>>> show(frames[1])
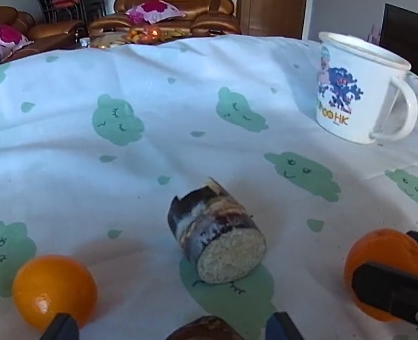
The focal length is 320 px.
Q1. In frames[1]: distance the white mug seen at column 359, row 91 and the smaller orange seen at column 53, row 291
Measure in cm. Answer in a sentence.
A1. It's about 29.0 centimeters.

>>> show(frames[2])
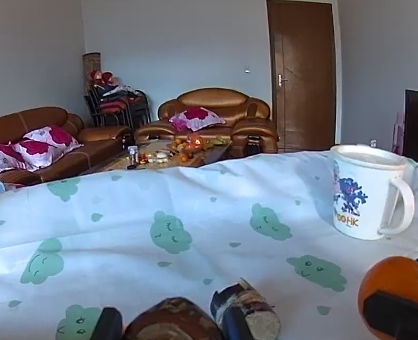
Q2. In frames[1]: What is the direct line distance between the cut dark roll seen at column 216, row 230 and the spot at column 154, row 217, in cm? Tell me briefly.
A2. 6.0 centimeters

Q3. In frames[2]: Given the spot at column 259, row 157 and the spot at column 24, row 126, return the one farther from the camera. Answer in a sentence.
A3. The spot at column 24, row 126 lies farther out.

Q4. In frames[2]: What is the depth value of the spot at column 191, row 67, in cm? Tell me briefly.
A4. Somewhere near 418.0 centimeters.

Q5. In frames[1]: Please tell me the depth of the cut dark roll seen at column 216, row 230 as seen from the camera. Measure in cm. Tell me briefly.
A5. Close to 14.0 centimeters.

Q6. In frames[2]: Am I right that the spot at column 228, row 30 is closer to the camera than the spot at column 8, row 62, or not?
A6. No.

